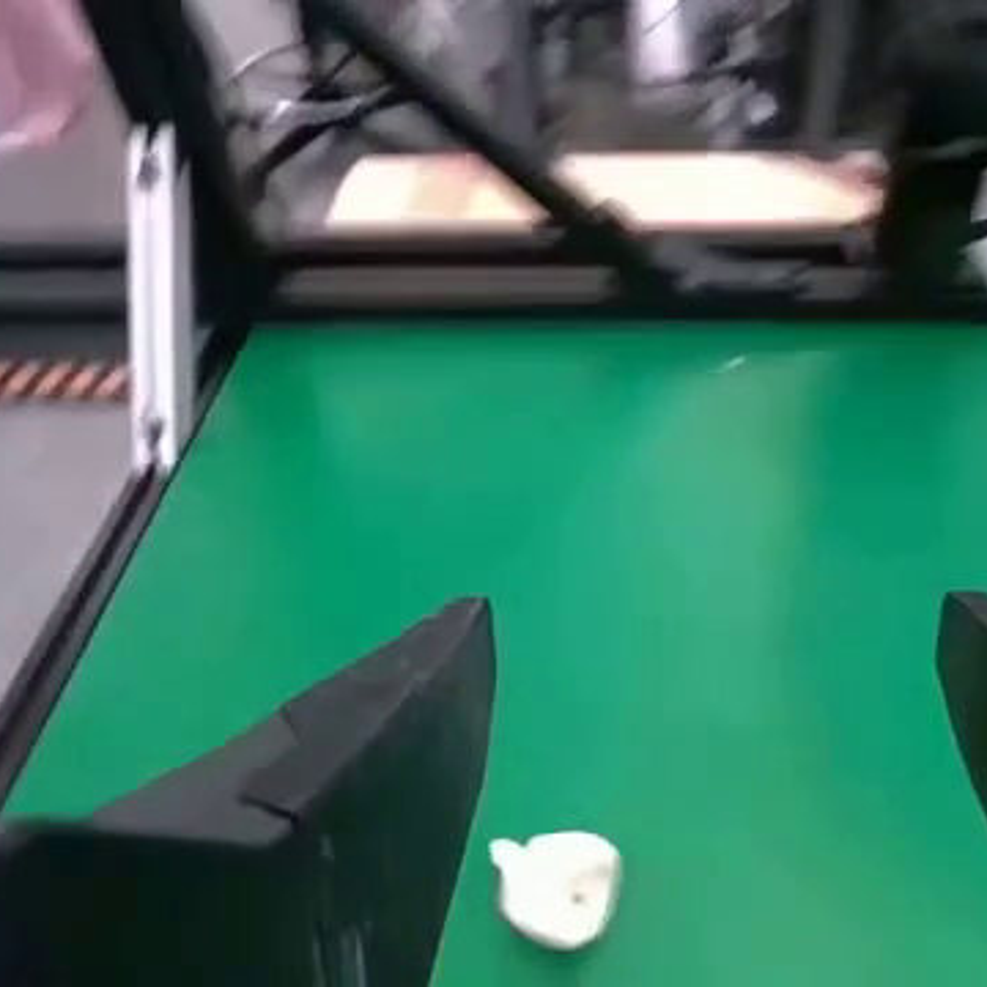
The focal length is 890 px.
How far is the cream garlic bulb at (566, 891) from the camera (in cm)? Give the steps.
Actual span ≈ 3.6 cm
Opposite edges: (497, 891), (618, 891)
Span in pixels = 618 - 497 = 121 px
Distance from the camera = focal length * actual span / span in pixels = 890 * 3.6 / 121 = 26.5 cm
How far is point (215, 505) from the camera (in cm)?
39.7
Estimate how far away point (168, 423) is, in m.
0.40
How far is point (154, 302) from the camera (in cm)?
39.9
